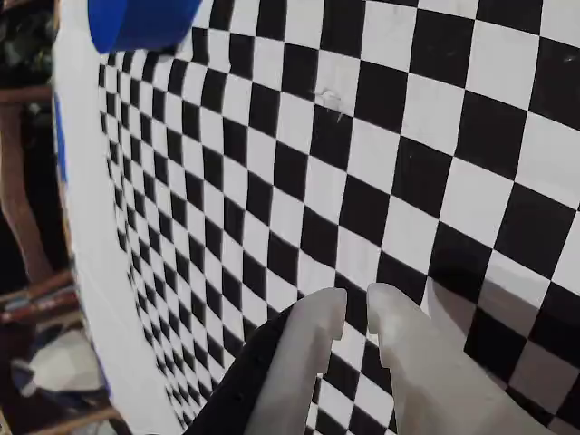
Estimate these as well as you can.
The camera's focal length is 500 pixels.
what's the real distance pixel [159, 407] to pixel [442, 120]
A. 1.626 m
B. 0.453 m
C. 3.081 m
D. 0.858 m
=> B. 0.453 m
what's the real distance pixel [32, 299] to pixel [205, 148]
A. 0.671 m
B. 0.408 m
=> A. 0.671 m
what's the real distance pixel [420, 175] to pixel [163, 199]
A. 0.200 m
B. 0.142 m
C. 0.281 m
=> A. 0.200 m
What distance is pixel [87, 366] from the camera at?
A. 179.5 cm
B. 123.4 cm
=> B. 123.4 cm
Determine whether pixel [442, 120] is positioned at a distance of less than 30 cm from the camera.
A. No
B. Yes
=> B. Yes
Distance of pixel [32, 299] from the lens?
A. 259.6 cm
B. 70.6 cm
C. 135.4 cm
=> B. 70.6 cm
